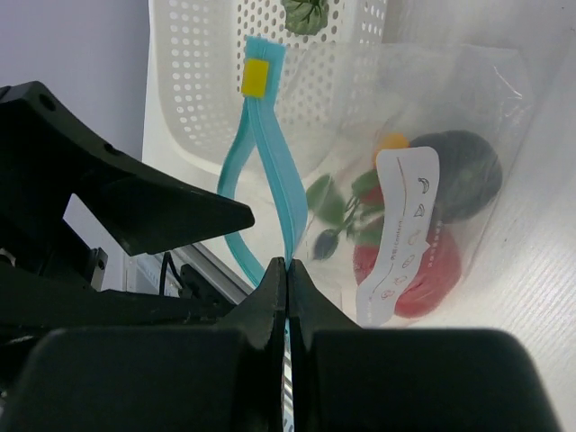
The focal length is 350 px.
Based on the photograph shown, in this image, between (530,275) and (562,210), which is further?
(530,275)

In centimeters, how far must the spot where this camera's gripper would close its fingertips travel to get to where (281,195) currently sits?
3.5

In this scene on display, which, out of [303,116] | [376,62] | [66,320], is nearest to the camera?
[66,320]

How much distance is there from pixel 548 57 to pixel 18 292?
0.298 metres

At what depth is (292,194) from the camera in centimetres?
13.1

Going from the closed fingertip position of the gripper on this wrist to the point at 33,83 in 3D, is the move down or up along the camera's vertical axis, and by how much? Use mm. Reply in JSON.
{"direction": "up", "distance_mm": 76}

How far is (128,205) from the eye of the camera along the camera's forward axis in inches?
6.72

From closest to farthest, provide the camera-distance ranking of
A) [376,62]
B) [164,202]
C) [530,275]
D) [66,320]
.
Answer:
[66,320]
[164,202]
[530,275]
[376,62]

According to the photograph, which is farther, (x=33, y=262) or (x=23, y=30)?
(x=23, y=30)

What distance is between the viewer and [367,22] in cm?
24.1

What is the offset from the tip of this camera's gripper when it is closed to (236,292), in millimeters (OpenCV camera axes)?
(-77, 84, 351)

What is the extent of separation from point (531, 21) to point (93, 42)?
0.538m

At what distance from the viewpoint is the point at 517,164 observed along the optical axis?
0.244m

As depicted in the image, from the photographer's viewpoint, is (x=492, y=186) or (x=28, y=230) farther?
(x=492, y=186)

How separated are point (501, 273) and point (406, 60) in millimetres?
179

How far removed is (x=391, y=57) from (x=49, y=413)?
30.5cm

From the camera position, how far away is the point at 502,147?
247 millimetres

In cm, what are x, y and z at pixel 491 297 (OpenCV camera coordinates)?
(15.7, 6.1, 27.4)

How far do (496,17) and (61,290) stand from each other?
292mm

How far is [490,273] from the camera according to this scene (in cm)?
27.1

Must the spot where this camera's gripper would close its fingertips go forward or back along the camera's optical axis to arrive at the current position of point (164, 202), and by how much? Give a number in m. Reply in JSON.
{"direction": "forward", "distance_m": 0.025}

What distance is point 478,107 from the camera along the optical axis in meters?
0.250

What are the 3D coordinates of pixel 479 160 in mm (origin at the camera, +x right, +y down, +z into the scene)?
(135, -43, 252)

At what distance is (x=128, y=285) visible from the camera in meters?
0.748

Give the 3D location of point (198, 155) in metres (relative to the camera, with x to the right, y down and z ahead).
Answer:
(-0.092, -0.064, 0.349)

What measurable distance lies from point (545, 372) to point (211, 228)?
0.265 m

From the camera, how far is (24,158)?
143mm
